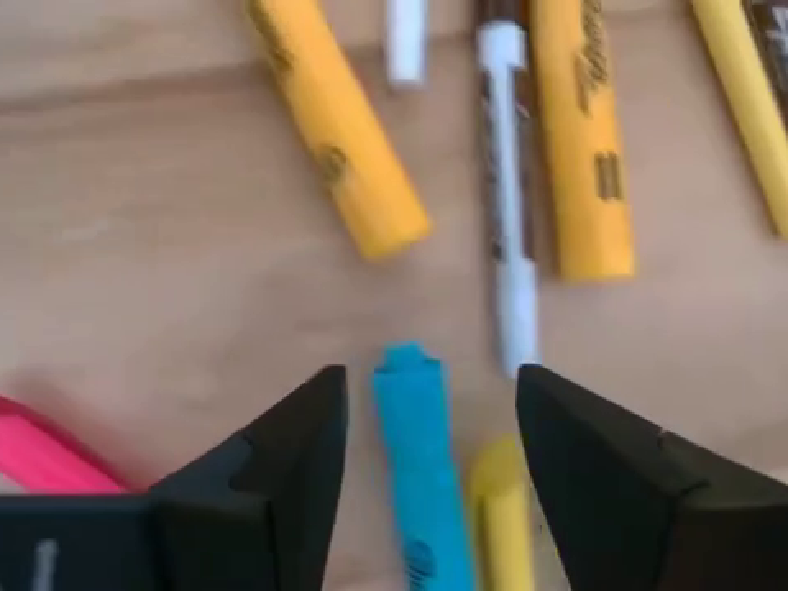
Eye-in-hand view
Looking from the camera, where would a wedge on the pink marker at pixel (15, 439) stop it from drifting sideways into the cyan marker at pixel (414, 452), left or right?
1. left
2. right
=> 2. right
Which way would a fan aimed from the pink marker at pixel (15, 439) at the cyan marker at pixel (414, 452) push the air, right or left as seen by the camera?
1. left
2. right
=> 2. right
